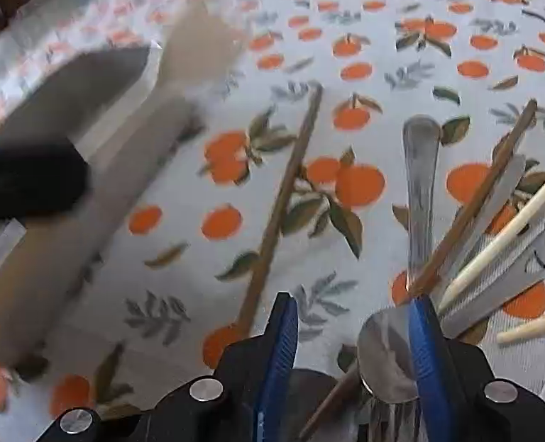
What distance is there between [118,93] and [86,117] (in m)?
0.040

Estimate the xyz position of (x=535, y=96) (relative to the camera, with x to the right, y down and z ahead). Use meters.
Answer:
(0.151, -0.073, 0.214)

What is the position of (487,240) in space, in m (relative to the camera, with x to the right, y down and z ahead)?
(0.090, 0.009, 0.167)

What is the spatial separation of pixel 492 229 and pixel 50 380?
0.716 ft

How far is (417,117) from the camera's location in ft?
0.744

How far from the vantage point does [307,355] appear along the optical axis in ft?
0.529

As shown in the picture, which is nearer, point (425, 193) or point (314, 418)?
point (314, 418)

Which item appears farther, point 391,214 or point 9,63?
point 9,63

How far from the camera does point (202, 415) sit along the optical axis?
0.246 feet

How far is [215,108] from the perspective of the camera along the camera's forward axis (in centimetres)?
28.9

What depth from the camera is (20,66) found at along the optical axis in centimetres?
53.9

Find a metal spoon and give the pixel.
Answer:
(420,177)

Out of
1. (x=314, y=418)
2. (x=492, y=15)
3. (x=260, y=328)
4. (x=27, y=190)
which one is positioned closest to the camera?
(x=27, y=190)

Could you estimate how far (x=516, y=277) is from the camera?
0.499 feet

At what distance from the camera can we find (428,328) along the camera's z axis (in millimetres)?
98

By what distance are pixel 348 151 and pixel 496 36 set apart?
0.155 meters

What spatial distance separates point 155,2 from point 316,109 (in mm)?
384

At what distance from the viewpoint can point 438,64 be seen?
255 mm
